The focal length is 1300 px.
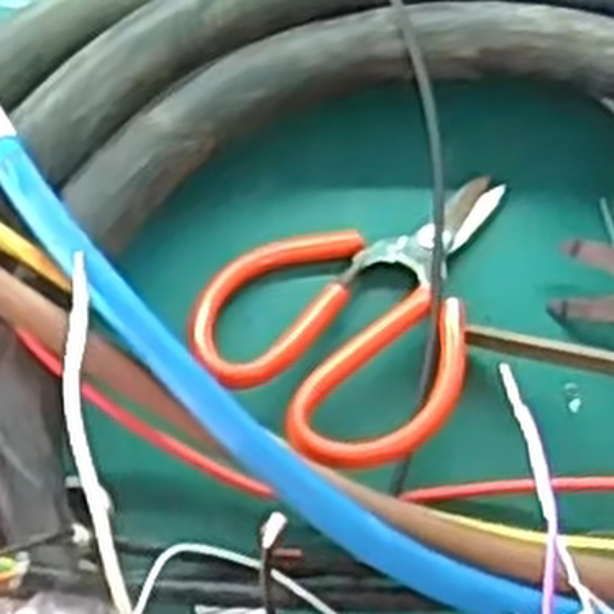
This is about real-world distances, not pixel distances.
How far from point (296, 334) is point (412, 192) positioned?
123 mm

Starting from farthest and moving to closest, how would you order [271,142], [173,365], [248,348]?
[271,142] → [248,348] → [173,365]

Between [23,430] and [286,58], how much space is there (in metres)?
0.21

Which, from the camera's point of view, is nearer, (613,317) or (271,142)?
(613,317)

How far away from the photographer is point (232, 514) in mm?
583

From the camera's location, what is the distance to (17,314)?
0.56 meters

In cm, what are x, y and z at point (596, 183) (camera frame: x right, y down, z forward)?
(14.9, -6.3, 65.8)

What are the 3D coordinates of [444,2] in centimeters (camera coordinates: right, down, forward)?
(6.8, -15.2, 63.4)

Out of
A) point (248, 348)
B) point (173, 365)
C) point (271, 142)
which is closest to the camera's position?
point (173, 365)

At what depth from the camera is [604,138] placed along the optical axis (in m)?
0.67

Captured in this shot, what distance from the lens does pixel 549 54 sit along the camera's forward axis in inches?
24.43

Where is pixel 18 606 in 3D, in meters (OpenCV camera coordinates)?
(-0.106, 0.109, 0.502)

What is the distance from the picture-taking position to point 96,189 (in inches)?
23.15

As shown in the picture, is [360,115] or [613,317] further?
[360,115]

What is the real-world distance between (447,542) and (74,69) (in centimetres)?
27.3

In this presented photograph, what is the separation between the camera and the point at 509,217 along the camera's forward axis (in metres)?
0.66

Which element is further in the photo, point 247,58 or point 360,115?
point 360,115

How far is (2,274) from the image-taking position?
0.56 meters

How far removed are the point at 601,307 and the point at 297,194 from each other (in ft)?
0.55

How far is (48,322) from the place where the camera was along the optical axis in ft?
1.82

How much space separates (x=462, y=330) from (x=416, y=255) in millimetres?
47

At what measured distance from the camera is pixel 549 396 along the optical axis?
61.3cm

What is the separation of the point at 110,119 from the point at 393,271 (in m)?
0.15
